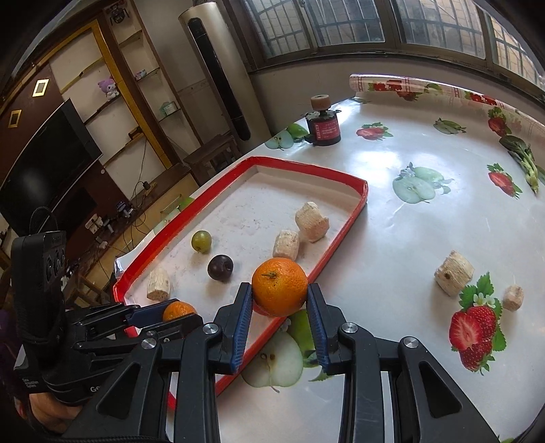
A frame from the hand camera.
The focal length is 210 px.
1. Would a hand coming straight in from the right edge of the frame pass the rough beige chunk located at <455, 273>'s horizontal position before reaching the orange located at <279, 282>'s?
Yes.
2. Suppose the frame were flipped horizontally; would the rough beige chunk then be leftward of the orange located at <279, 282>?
Yes.
